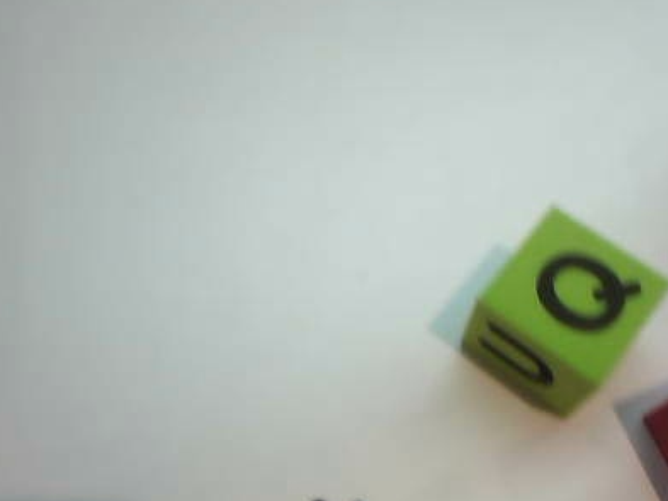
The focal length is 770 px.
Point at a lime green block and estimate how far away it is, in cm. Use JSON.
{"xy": [556, 320], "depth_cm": 26.6}
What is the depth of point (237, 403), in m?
0.295
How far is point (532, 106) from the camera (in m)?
0.367
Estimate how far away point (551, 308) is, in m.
0.267
